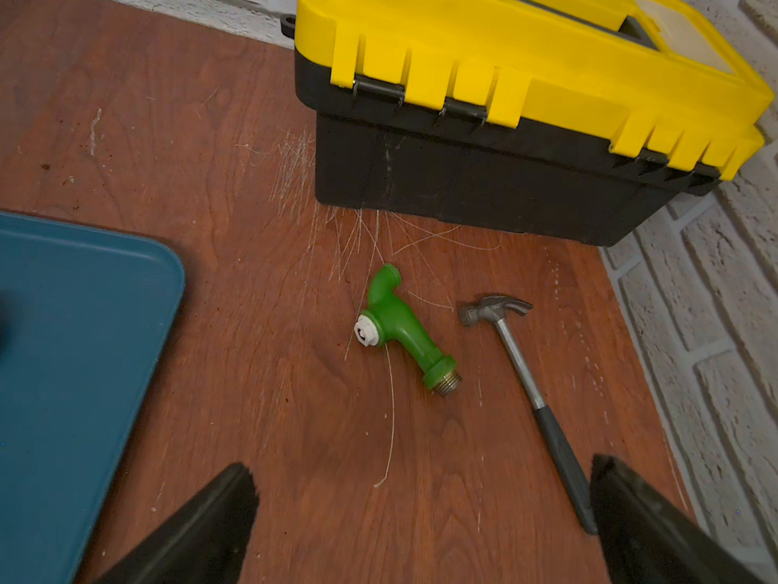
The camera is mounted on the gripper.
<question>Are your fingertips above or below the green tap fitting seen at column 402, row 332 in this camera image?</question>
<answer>below</answer>
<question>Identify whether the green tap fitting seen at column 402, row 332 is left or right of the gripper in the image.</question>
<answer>left</answer>
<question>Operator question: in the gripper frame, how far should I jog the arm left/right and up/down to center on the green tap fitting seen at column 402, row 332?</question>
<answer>2.0 centimeters left and 5.3 centimeters down</answer>
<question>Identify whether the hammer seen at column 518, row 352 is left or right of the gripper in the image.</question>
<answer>right</answer>
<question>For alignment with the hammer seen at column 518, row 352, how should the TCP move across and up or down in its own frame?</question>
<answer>7.1 centimeters right and 8.9 centimeters down</answer>
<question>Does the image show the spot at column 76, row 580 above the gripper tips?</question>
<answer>no</answer>
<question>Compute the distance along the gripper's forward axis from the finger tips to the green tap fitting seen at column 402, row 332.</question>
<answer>roughly 14.5 centimeters</answer>
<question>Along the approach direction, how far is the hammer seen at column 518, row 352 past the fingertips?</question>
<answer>roughly 17.1 centimeters</answer>
